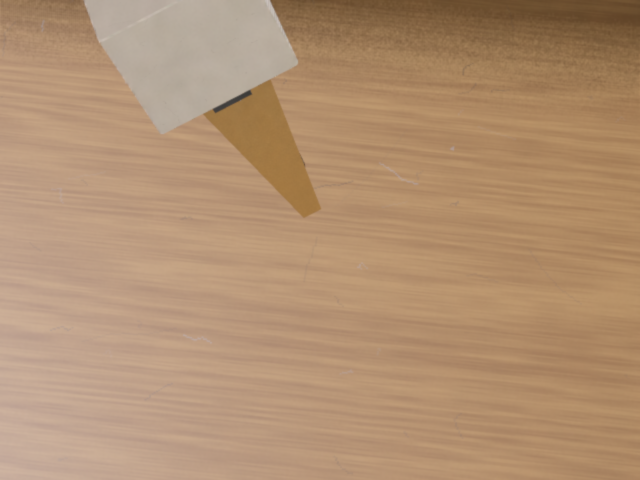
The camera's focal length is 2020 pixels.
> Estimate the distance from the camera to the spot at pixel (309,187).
66.6 centimetres.
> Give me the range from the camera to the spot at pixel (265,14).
56.0 centimetres.
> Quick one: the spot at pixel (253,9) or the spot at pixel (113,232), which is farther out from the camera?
The spot at pixel (113,232).
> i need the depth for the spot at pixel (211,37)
56.0 centimetres.
